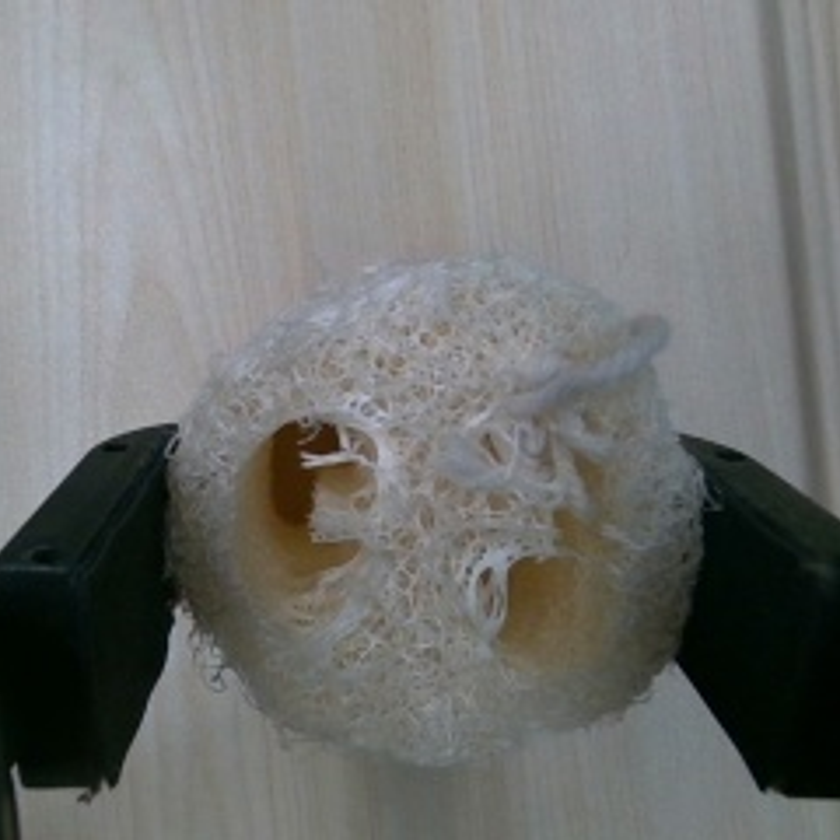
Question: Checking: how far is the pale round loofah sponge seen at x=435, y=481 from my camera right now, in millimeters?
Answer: 70 mm.

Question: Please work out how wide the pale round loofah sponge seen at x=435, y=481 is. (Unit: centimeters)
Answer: 5.4 cm.

